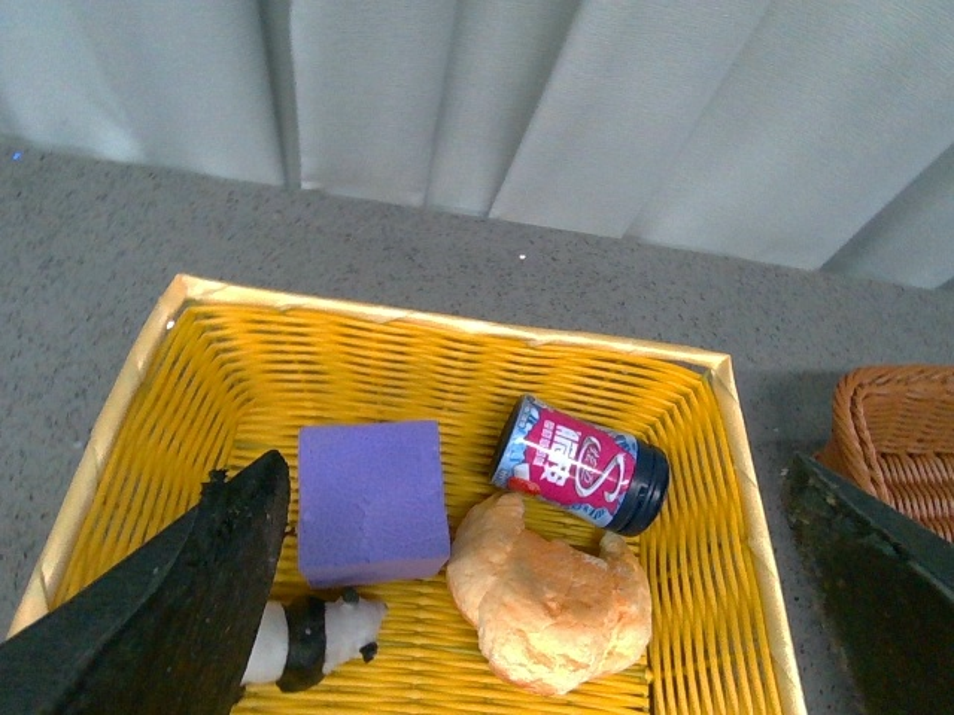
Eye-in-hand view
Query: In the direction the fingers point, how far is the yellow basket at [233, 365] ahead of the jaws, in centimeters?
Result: About 17.6 centimeters.
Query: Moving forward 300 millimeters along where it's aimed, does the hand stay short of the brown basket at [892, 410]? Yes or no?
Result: No.
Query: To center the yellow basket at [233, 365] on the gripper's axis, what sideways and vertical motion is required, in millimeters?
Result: 130 millimeters to the left / 79 millimeters down.
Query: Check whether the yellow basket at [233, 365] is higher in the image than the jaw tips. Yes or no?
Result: Yes.
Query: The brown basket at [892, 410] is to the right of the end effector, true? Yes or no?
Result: Yes.
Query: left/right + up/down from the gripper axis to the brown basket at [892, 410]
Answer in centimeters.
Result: 23.7 centimeters to the right / 13.1 centimeters down.
